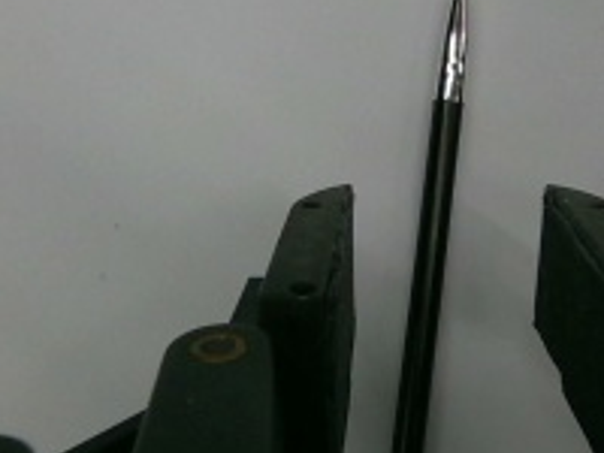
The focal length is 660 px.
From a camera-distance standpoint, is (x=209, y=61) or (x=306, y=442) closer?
(x=306, y=442)

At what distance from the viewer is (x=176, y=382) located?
6.6cm

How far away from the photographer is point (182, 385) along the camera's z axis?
6.6 cm

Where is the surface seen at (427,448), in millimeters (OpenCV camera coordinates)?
(24, 41, 122)

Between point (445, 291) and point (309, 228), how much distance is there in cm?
4.8

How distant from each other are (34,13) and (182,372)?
0.102m

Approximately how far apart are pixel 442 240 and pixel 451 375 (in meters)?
0.026

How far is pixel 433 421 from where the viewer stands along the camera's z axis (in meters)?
0.122

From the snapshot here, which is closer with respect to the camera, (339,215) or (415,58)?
(339,215)

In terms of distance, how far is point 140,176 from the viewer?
134 mm

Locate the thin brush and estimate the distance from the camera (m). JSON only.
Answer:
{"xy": [436, 231], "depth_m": 0.125}

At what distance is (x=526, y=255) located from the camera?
0.406 ft

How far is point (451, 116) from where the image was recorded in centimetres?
12.7

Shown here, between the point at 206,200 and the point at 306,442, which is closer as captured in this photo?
the point at 306,442

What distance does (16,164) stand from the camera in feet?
0.449

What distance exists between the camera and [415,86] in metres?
0.130

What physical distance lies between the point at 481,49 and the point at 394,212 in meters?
0.038

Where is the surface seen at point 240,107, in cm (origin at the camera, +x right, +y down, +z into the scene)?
(-1.2, -2.4, 13.3)
